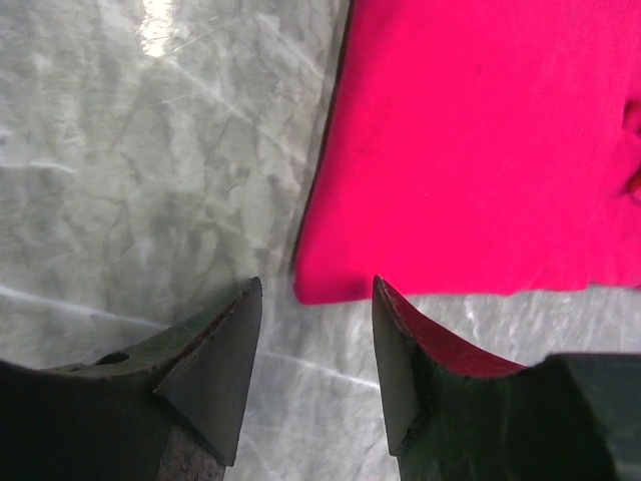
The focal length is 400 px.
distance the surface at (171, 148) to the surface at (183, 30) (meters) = 0.034
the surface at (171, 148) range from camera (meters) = 0.121
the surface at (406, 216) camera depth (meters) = 0.168
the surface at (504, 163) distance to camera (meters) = 0.193
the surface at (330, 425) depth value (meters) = 0.200
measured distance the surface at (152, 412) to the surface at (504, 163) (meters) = 0.185
